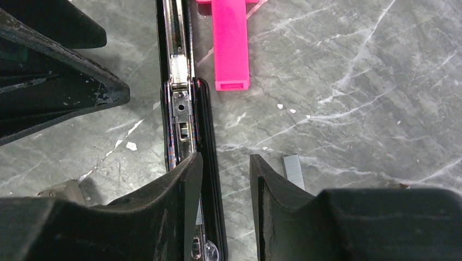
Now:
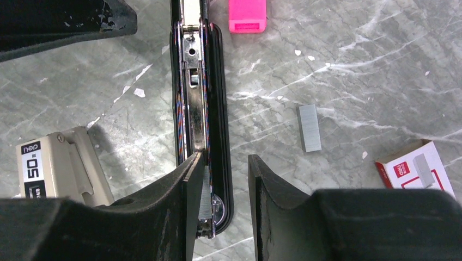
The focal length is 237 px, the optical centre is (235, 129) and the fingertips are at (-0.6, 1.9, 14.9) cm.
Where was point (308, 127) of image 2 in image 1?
[292, 176]
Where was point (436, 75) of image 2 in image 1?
[407, 124]
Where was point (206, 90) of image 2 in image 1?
[196, 139]
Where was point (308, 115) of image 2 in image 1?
[291, 165]
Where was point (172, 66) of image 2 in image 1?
[163, 120]
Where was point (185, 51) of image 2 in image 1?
[175, 107]
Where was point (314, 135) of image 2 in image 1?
[298, 183]
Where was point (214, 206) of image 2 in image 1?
[208, 253]
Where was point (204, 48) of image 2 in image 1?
[192, 103]
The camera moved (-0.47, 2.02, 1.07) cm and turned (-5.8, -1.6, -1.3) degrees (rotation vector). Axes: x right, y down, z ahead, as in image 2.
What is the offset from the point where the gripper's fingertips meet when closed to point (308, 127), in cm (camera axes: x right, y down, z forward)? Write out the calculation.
Same point in image 1: (292, 176)
Lens distortion: small
Without the rotation = (292, 176) rotated by (5.8, 1.6, 1.3) degrees = (297, 153)
Parallax in y = 153 - 127 = 26 px
Pixels from centre = 153 - 129 = 24 px
Depth = (focal length * move down - pixels from centre * move ahead) / parallax = (237 * 2.02 - 24 * 1.07) / 26 = (478.74 - 25.68) / 26 = 453.06 / 26 = 17.4 cm
Right of the camera = (x - centre x) * depth / focal length = (308 - 235) * 17.4 / 237 = 5.4 cm
Down from the camera = (y - centre y) * depth / focal length = (127 - 129) * 17.4 / 237 = -0.1 cm
Offset = (right, down, depth) - fingertips = (5.4, -0.1, 17.4) - (-0.6, 1.9, 14.9) = (6.0, -2.0, 2.5) cm
Between the fingers? no
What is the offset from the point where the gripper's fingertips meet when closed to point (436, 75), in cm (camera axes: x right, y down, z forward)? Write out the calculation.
Same point in image 1: (407, 124)
Lens distortion: small
Without the rotation = (407, 124) rotated by (5.8, 1.6, 1.3) degrees = (419, 104)
Parallax in y = 104 - 75 = 29 px
Pixels from centre = 104 - 129 = -25 px
Depth = (focal length * move down - pixels from centre * move ahead) / parallax = (237 * 2.02 - (-25) * 1.07) / 29 = (478.74 - (-26.75)) / 29 = 505.49 / 29 = 17.4 cm
Right of the camera ~ 15.0 cm
Down from the camera ~ -4.0 cm
Offset = (right, down, depth) - fingertips = (15.0, -4.0, 17.4) - (-0.6, 1.9, 14.9) = (15.6, -5.9, 2.5) cm
Between the fingers? no
